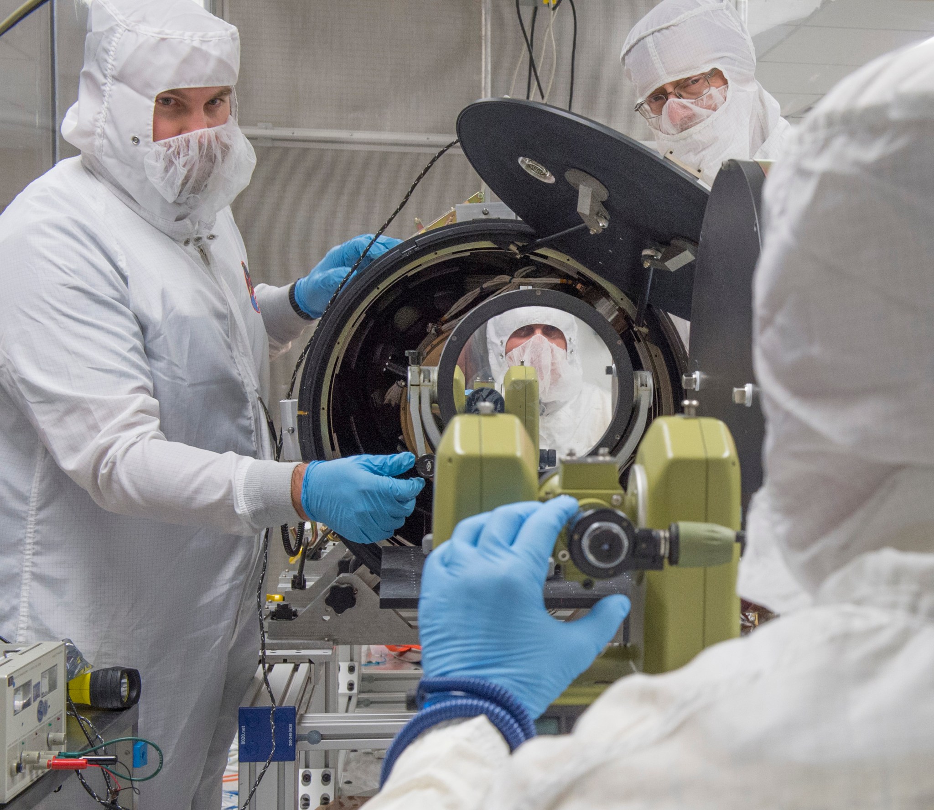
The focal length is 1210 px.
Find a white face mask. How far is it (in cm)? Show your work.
Pixel: (202, 168)
Edge pixels: (149, 180), (255, 155)
Size in pixels = sqrt((255 - 149)^2 + (180 - 155)^2) = 109 px
Real size ≈ 16.3 cm
Depth = focal length * real size / size in pixels = 1210 * 16.3 / 109 = 180.9 cm
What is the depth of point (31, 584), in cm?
167.6
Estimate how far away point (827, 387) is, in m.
0.956
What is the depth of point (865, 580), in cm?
92.4
